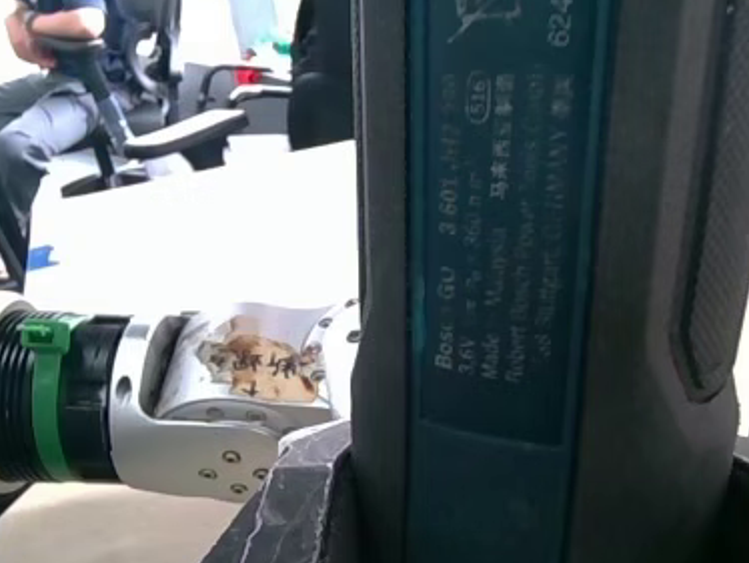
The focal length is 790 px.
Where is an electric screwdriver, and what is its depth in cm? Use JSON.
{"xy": [571, 47], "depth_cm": 5.7}
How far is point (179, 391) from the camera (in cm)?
23.7
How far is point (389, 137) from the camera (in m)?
0.063
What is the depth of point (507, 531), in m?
0.069
